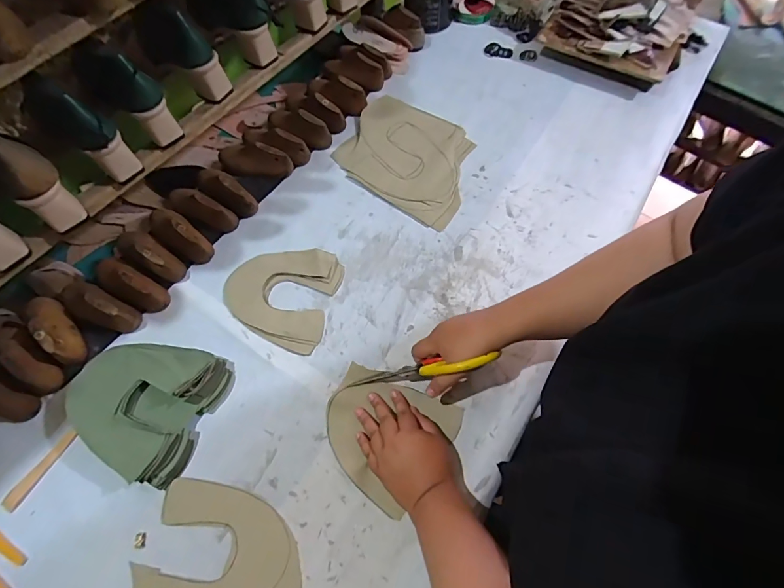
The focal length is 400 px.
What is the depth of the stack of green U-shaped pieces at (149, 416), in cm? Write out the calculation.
Edge pixels: (66, 392), (229, 392)
Actual size ≈ 22.2 cm
Size in pixels = 229 - 66 = 163 px
Distance from the camera = focal length · actual size / size in pixels = 400 · 22.2 / 163 = 54.5 cm
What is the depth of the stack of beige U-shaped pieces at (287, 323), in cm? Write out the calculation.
Edge pixels: (224, 285), (340, 285)
Actual size ≈ 18.3 cm
Size in pixels = 340 - 224 = 116 px
Distance from the camera = focal length · actual size / size in pixels = 400 · 18.3 / 116 = 63.1 cm
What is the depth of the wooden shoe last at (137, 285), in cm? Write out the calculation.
Edge pixels: (96, 265), (166, 307)
Actual size ≈ 12.5 cm
Size in pixels = √((166 - 96)² + (307 - 265)²) = 82 px
Distance from the camera = focal length · actual size / size in pixels = 400 · 12.5 / 82 = 61.0 cm
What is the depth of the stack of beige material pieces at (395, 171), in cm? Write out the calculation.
Edge pixels: (342, 143), (455, 215)
Actual size ≈ 25.0 cm
Size in pixels = √((455 - 342)² + (215 - 143)²) = 134 px
Distance from the camera = focal length · actual size / size in pixels = 400 · 25.0 / 134 = 74.6 cm
